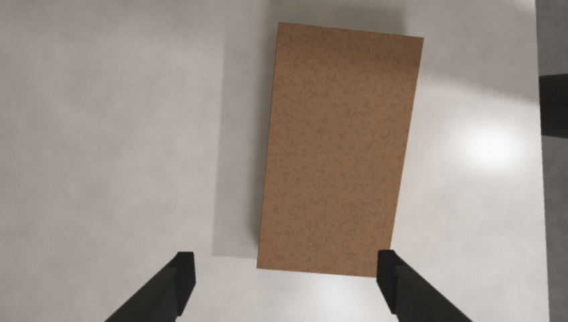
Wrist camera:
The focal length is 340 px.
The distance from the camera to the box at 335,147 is 13.7 in.
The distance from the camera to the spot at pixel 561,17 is 42.3 in.
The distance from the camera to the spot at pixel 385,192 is 14.1 in.
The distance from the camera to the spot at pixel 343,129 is 13.6 in.
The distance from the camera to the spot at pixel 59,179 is 15.5 in.
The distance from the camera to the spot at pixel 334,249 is 14.5 in.
